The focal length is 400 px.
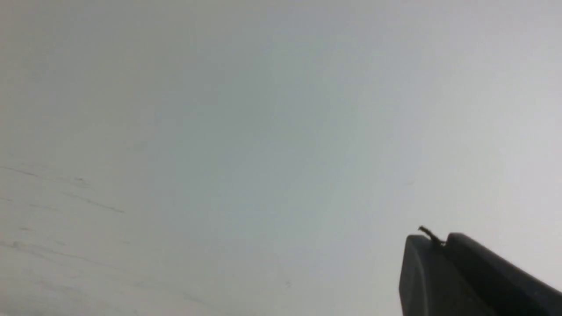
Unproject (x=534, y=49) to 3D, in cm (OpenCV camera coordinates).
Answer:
(49.4, -22.3, 78.2)

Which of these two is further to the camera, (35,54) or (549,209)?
(549,209)

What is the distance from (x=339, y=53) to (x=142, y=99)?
381 millimetres

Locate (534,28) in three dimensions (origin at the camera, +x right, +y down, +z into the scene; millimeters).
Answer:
(491, -264, 777)

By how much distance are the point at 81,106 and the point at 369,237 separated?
2.000ft

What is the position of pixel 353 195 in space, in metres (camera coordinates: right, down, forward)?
(0.142, 0.065, 0.800)

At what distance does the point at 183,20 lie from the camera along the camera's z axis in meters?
0.727

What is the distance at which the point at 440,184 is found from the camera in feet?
2.654

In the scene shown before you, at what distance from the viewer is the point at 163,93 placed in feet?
2.434

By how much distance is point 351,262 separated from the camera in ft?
2.685

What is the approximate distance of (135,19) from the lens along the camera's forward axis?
2.365 feet

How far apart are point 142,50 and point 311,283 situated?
56.0 centimetres

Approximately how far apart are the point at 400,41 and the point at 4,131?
0.752 metres

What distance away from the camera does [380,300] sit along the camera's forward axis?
833 mm

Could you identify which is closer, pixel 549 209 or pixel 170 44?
pixel 170 44

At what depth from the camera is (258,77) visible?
75.2 cm

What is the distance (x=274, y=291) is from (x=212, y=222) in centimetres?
18.9

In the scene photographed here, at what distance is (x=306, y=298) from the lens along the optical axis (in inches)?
32.08

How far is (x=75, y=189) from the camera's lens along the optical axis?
74.7cm

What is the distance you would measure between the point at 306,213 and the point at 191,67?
0.361 m
